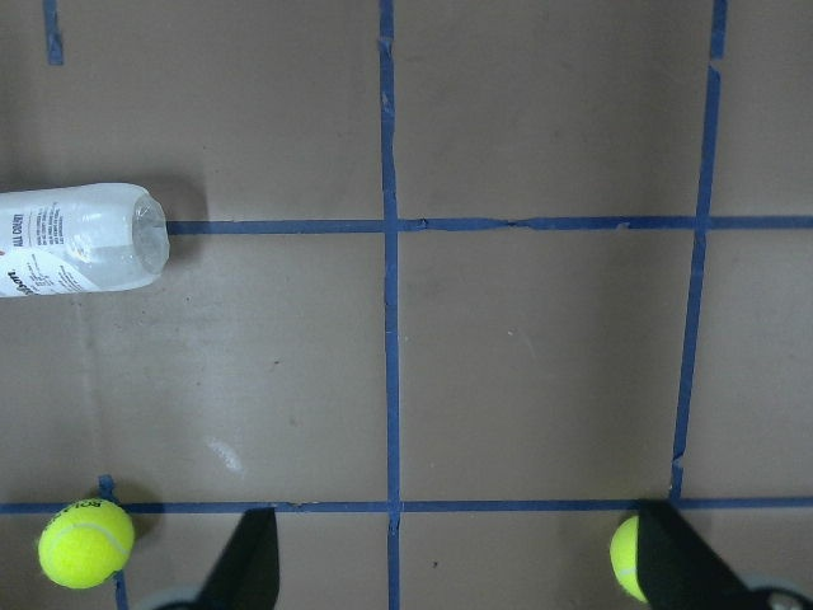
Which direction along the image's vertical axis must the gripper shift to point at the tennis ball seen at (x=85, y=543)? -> Down.
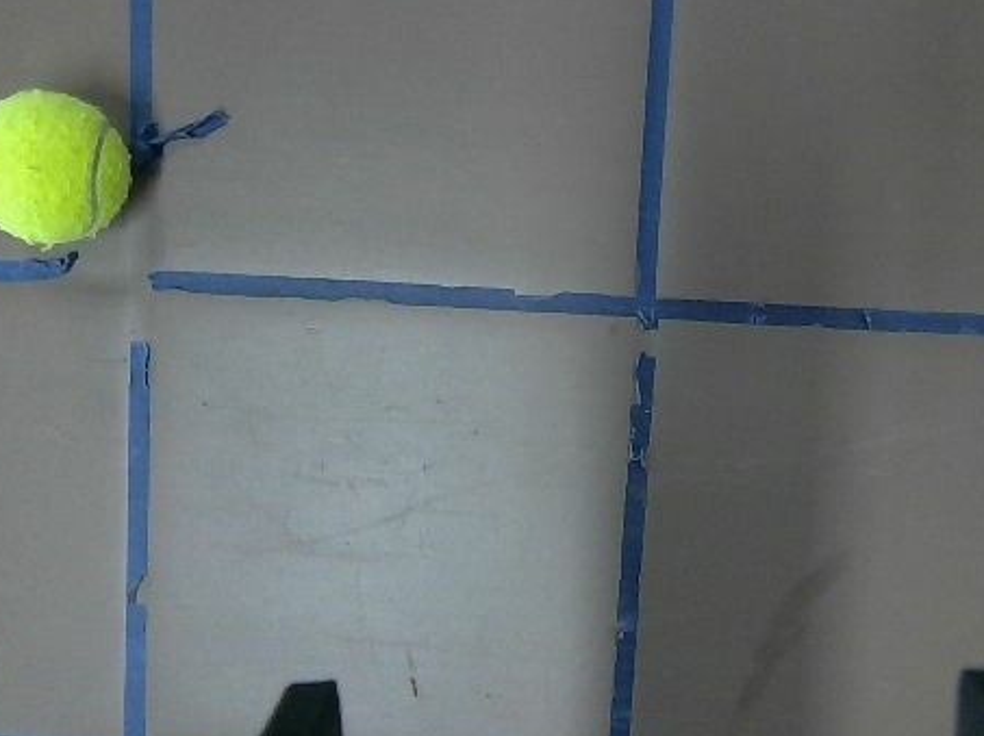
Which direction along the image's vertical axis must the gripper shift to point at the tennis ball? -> Up.
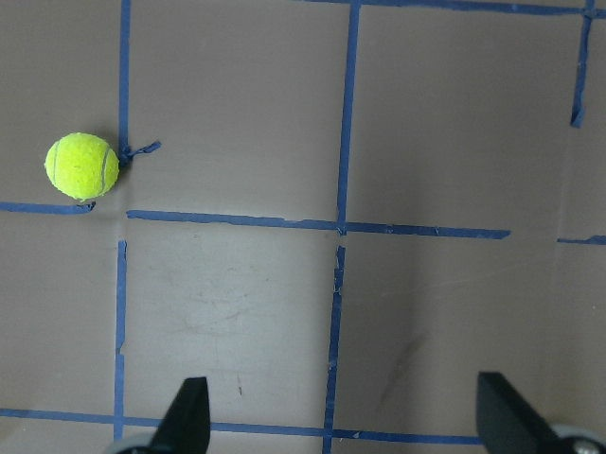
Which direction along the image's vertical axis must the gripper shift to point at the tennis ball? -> Up.
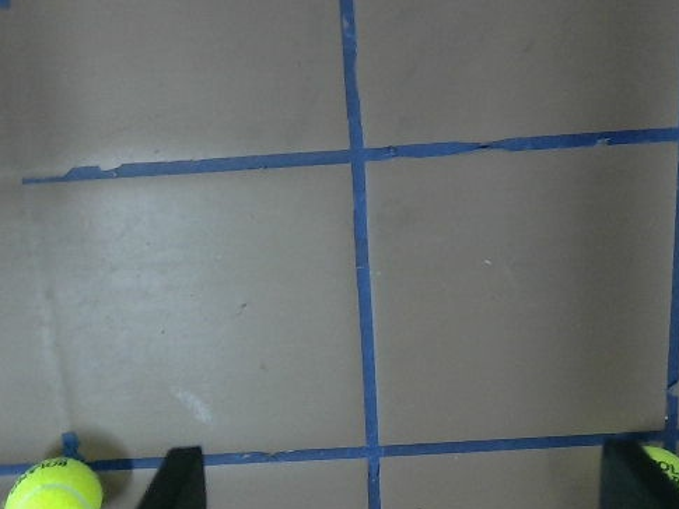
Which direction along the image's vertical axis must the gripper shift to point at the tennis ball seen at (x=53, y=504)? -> Down.
